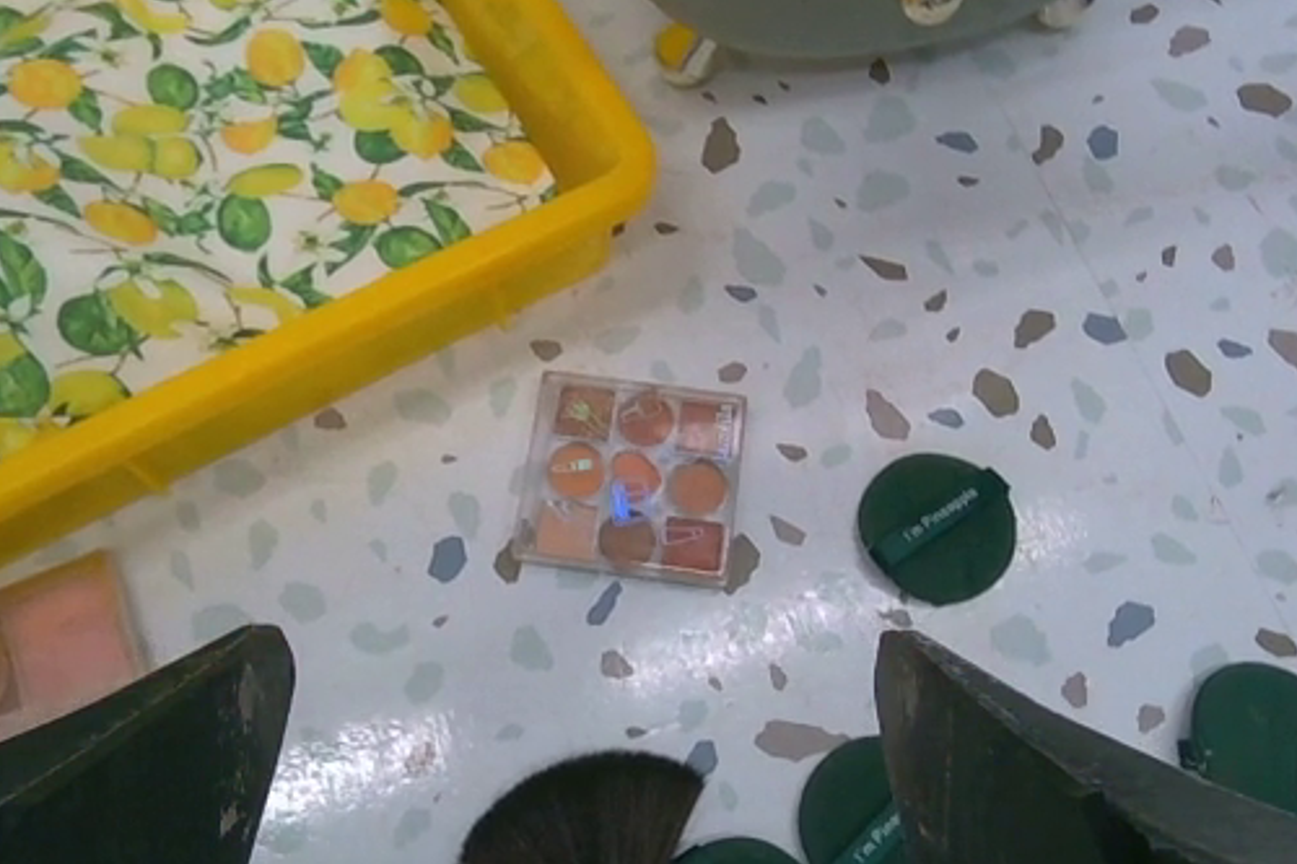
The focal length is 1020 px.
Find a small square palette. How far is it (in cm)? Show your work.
Position in the image: (634, 463)
Opposite edges: (531, 463), (734, 492)
Size in pixels = sqrt((734 - 531)^2 + (492 - 463)^2) = 205 px
Actual size ≈ 6.8 cm
Depth = focal length * actual size / size in pixels = 1020 * 6.8 / 205 = 33.8 cm
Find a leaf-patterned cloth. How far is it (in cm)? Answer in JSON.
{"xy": [97, 151], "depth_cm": 33.3}
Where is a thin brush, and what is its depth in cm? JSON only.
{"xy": [571, 852], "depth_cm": 29.3}
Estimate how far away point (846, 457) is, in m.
0.347
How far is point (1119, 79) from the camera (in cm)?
40.0
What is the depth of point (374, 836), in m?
0.305
